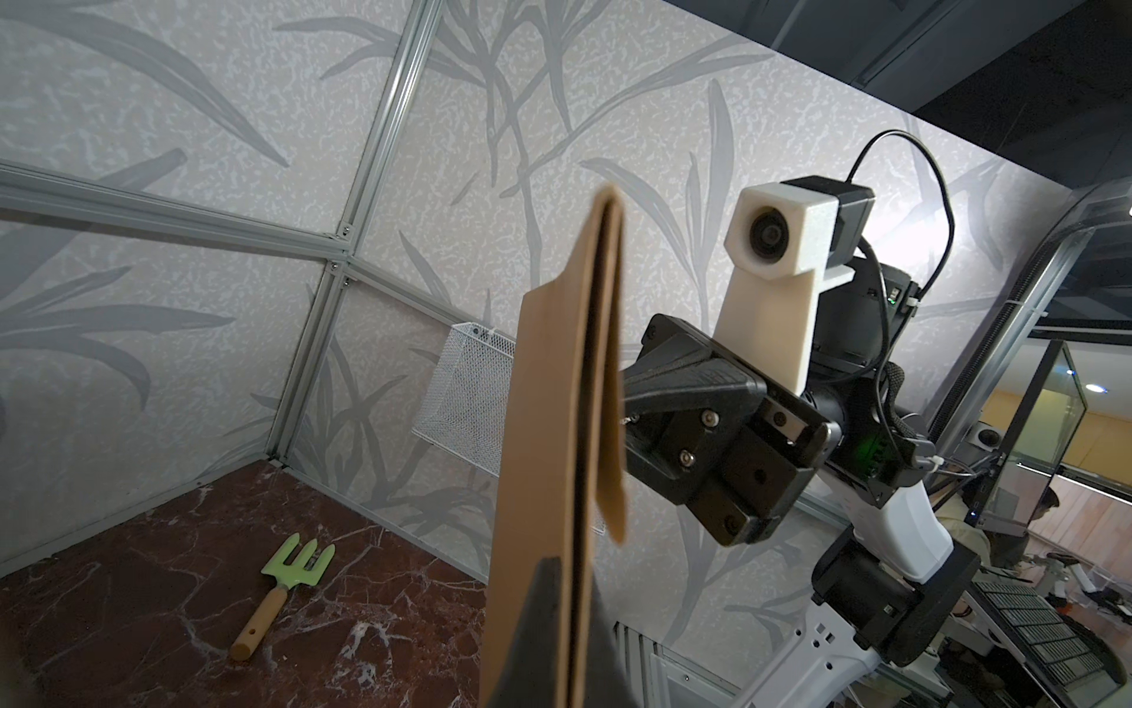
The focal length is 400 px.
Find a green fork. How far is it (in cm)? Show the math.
Position in the image: (292, 573)
Edges: (230, 647), (316, 542)
Size in the image = √((316 - 230)² + (647 - 542)²) = 136 px
Real size ≈ 16.9 cm
Distance from the camera = focal length · real size / size in the image = 400 · 16.9 / 136 = 49.7 cm
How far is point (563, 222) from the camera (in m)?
0.690
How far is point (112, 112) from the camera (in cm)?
37.6
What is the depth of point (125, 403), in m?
0.497
